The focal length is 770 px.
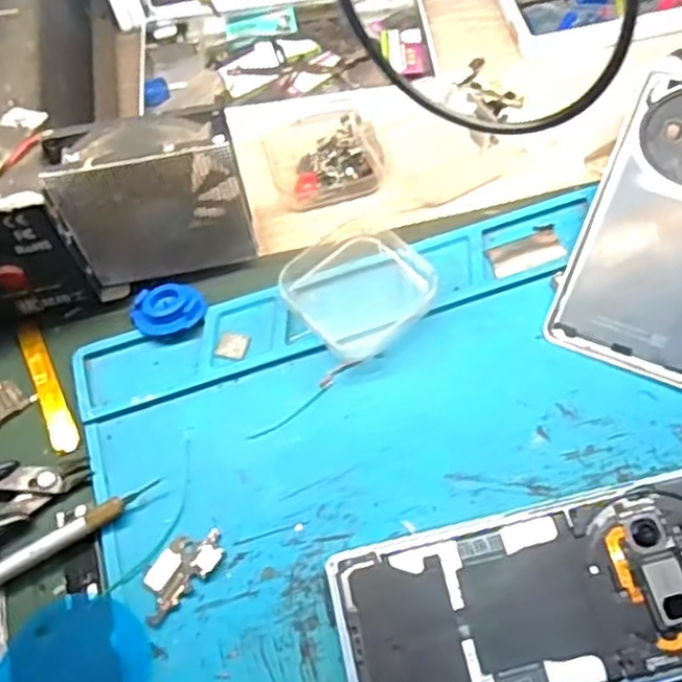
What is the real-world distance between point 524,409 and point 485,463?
0.104 ft

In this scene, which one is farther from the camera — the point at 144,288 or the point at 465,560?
the point at 144,288

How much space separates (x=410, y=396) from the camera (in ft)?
1.164

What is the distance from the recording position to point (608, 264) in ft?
1.210

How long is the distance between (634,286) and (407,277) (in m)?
0.109

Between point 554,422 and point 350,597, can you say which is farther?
point 554,422

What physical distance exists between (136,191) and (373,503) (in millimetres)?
172

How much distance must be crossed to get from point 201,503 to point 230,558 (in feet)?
0.091

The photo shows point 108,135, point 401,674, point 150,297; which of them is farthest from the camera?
point 150,297

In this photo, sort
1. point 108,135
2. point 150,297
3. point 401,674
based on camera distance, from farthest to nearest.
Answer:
point 150,297 > point 108,135 > point 401,674

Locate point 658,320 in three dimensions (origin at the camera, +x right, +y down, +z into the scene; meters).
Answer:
(0.149, -0.010, 0.355)

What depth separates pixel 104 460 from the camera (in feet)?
1.163

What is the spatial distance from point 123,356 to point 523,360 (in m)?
0.191

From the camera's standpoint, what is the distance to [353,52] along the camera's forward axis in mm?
466

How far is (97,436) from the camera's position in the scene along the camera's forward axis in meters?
0.360

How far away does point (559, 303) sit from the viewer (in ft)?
1.203

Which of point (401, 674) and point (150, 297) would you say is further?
point (150, 297)

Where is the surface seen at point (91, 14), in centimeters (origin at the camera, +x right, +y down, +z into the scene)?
(-15.9, -20.9, 49.4)

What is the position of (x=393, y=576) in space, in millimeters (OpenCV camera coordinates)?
(21, 94, 309)

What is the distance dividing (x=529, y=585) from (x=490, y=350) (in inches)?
4.24

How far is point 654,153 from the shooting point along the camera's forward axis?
0.380m

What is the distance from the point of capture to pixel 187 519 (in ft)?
1.107

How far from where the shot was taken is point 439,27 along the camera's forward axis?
473mm
